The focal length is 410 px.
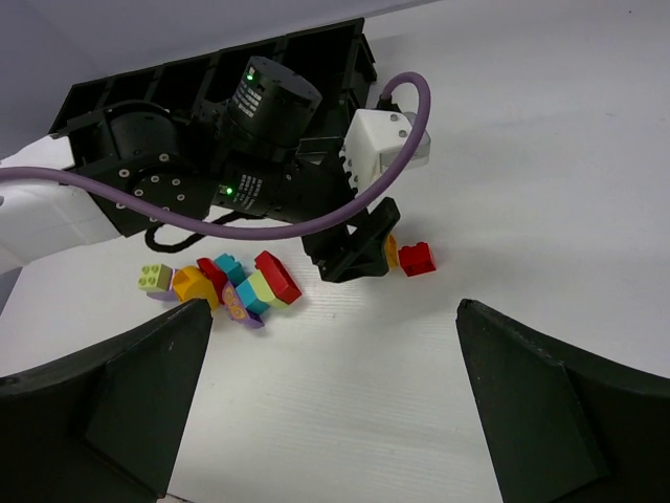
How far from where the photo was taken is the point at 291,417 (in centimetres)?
43.4

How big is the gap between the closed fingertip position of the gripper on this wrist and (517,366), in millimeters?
68

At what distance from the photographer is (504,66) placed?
1.672 feet

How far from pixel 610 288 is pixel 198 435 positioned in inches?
17.80

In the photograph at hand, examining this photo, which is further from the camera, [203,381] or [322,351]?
[203,381]

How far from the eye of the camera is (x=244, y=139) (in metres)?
0.29

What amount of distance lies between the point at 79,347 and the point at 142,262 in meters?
0.15

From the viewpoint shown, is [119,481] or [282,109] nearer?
[119,481]

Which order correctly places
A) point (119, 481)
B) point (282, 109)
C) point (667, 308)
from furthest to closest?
point (667, 308) → point (282, 109) → point (119, 481)

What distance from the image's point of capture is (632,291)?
0.36m

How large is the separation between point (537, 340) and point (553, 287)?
0.33 meters

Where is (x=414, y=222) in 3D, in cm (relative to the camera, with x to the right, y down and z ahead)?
(9.4, -3.1, 47.1)

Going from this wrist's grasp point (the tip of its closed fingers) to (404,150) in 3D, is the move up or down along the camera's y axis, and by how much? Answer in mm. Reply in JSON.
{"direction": "up", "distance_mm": 86}

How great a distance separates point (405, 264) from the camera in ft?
1.38

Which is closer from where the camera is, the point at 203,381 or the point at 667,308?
the point at 667,308

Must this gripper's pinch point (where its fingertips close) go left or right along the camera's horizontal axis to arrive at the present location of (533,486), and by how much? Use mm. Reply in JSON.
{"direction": "right", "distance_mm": 45}

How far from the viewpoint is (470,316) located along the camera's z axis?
13.3 cm

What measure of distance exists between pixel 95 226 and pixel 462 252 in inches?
13.23

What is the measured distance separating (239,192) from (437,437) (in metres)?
0.28

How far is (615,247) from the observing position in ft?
1.24

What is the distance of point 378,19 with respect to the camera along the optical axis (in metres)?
0.64

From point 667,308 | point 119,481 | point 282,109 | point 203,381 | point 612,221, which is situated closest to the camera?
point 119,481

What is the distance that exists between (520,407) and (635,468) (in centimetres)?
3.6

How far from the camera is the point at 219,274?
0.50m

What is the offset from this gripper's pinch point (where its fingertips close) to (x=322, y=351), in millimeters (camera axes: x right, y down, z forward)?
(-9, 90, 301)

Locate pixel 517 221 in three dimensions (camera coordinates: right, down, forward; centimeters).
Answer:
(19.2, -2.9, 42.3)

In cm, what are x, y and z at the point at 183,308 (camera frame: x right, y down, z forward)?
(-4.7, 1.9, 13.1)
